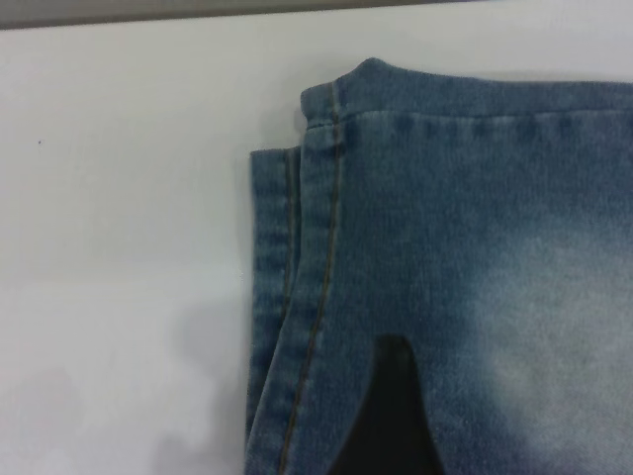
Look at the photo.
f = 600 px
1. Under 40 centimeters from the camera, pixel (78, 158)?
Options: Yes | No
Yes
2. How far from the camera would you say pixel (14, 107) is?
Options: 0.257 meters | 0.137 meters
0.257 meters
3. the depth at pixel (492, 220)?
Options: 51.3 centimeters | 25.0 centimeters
25.0 centimeters
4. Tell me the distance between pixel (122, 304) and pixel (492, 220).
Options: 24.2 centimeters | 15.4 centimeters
15.4 centimeters
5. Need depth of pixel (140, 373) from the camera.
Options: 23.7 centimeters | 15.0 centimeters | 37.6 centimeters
23.7 centimeters
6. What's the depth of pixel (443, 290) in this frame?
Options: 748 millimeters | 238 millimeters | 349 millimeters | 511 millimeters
238 millimeters
